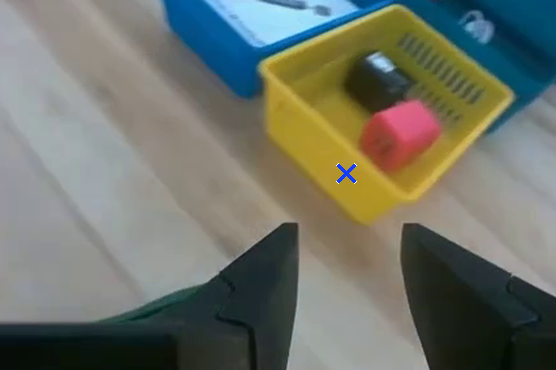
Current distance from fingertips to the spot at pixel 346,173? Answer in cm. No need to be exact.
13 centimetres
